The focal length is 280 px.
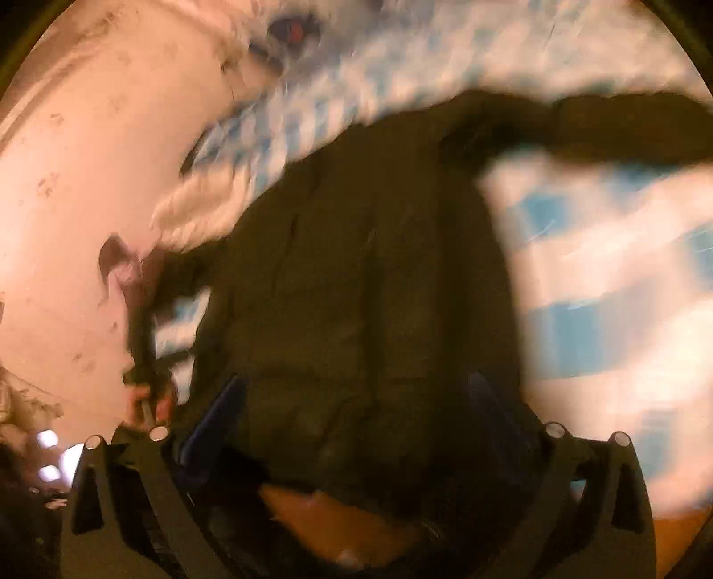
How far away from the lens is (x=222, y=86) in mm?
981

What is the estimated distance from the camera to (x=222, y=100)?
3.446ft

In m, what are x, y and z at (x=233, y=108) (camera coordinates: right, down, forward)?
(-0.487, -0.748, 0.820)

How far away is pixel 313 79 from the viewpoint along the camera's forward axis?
0.685m

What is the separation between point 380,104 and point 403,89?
6.8 centimetres

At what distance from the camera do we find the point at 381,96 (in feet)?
1.801

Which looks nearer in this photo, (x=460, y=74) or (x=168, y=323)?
(x=460, y=74)

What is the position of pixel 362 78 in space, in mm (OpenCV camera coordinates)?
(19, -620, 597)

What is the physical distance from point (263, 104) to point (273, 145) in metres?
0.210

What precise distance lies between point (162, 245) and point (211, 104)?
923mm

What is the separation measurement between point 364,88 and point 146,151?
1023 millimetres

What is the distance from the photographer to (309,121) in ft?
2.373

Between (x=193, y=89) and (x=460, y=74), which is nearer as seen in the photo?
(x=460, y=74)

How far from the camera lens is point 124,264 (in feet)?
2.064

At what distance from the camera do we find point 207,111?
1.057 meters

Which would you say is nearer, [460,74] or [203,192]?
[460,74]

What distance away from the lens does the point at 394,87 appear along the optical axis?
52.6 centimetres
